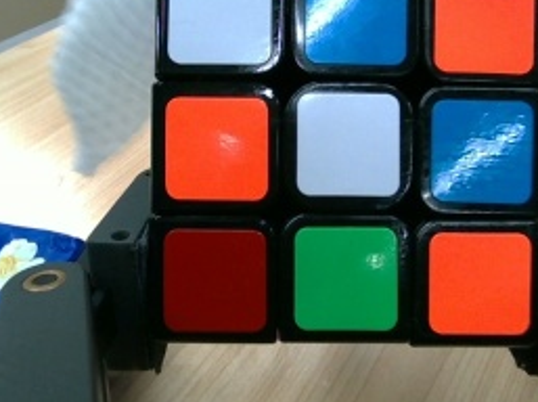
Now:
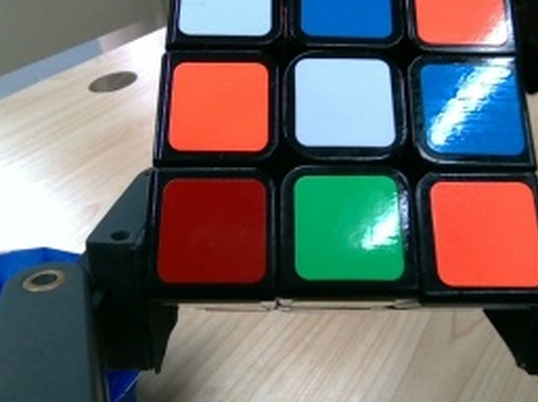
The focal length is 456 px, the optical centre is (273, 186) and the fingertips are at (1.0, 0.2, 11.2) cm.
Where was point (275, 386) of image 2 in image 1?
[246, 361]
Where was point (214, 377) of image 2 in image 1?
[181, 354]
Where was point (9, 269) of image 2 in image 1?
out of view
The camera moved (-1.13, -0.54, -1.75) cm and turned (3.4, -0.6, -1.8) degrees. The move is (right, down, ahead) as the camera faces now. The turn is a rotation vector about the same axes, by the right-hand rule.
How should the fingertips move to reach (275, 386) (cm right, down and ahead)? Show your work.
Same point in image 1: (246, 361)
Lens distortion: small
With the camera's turn undone = (246, 361) rotated by (-3.4, 0.6, 1.8) degrees = (244, 392)
Shift in x = 244 - 275 = -31 px
Pixels from centre = 244 - 273 = -29 px
Depth = (focal length * move right - pixels from centre * move ahead) / shift = (456 * (-1.13) - (-29) * (-1.75)) / (-31) = (-515.28 - 50.75) / (-31) = -566.03 / (-31) = 18.3 cm
Right of the camera = (x - centre x) * depth / focal length = (275 - 273) * 18.3 / 456 = 0.1 cm
Down from the camera = (y - centre y) * depth / focal length = (386 - 186) * 18.3 / 456 = 8.0 cm
From the fingertips = (right, down, depth) - fingertips = (0.1, 8.0, 18.3) - (1.0, 0.2, 11.2) = (-0.9, 7.8, 7.1) cm
Between the fingers? no
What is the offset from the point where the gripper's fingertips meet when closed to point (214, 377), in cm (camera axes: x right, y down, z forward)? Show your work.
Same point in image 1: (181, 354)
Lens distortion: small
With the camera's turn undone = (181, 354) rotated by (-3.4, 0.6, 1.8) degrees = (178, 382)
Shift in x = 178 - 214 = -36 px
Pixels from centre = 178 - 273 = -95 px
Depth = (focal length * move right - pixels from centre * move ahead) / shift = (456 * (-1.13) - (-95) * (-1.75)) / (-36) = (-515.28 - 166.25) / (-36) = -681.53 / (-36) = 18.9 cm
Right of the camera = (x - centre x) * depth / focal length = (214 - 273) * 18.9 / 456 = -2.4 cm
Down from the camera = (y - centre y) * depth / focal length = (377 - 186) * 18.9 / 456 = 7.9 cm
From the fingertips = (right, down, depth) - fingertips = (-2.4, 7.9, 18.9) - (1.0, 0.2, 11.2) = (-3.4, 7.7, 7.7) cm
Between the fingers? no
